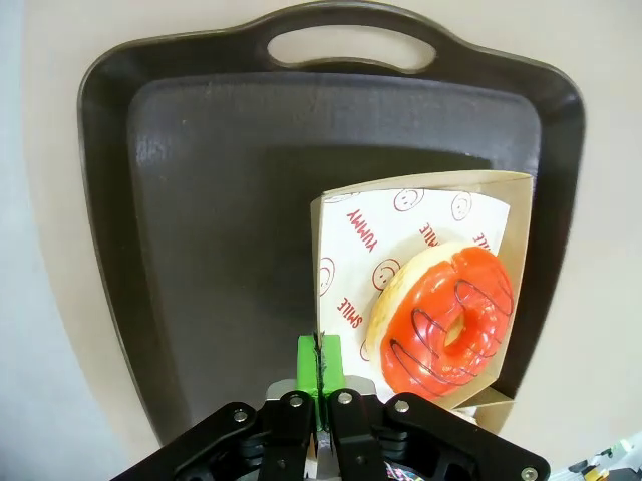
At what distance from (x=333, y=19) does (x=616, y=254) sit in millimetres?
286

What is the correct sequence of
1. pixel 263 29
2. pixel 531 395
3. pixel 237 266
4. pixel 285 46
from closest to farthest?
pixel 263 29, pixel 285 46, pixel 237 266, pixel 531 395

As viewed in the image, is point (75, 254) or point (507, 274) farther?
point (75, 254)

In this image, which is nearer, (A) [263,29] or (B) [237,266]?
(A) [263,29]

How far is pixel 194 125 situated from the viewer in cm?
18.2

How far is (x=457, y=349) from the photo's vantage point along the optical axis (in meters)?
0.179

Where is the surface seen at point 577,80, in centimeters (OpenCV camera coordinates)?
(17.4, -11.2, 18.4)

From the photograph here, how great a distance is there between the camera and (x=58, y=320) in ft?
0.731

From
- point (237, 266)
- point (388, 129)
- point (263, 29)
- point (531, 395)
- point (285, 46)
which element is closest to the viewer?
point (263, 29)

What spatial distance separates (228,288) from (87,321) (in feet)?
0.385

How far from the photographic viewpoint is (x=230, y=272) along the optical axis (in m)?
0.215

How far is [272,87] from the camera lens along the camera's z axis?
17.9 centimetres

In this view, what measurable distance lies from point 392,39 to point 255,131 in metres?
0.090

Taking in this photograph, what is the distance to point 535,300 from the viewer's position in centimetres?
22.2

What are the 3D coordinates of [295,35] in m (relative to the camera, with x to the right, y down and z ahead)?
(-0.013, -0.109, 0.167)

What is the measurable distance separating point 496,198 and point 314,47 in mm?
124

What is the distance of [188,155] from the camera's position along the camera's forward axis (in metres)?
0.188

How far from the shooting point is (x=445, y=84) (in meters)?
0.183

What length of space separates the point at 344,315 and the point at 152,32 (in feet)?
0.599

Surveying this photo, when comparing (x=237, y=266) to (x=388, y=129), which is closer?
(x=388, y=129)

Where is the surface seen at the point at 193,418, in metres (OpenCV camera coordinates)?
(-0.105, 0.142, 0.262)

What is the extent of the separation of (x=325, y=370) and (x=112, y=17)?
215mm

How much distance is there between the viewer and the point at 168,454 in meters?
0.077
